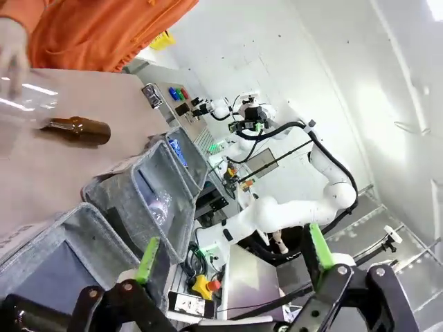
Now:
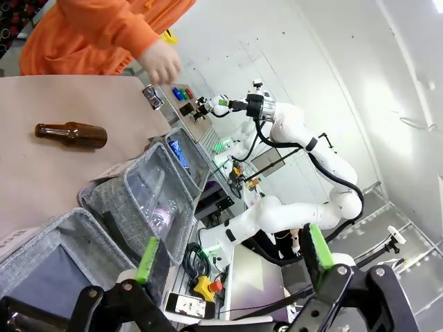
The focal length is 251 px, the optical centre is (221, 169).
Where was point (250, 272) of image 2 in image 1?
[245, 272]
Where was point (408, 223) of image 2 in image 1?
[400, 225]
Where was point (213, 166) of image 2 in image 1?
[208, 166]
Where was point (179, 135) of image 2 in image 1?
[178, 134]
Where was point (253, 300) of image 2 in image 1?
[249, 299]
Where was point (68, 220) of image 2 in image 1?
[74, 215]
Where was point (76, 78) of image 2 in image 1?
[78, 73]
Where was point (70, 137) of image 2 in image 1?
[75, 132]
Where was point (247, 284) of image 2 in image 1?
[243, 283]
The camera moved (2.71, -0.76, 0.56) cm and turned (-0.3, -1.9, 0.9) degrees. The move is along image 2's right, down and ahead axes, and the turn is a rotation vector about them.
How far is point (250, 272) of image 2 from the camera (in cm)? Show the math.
Same point in image 1: (245, 272)
Lens distortion: too large to triangulate
Depth by eye ≈ 117.2 cm
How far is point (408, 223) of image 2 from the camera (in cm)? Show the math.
Same point in image 1: (400, 225)
Lens distortion: too large to triangulate
Depth by eye ≈ 248.6 cm
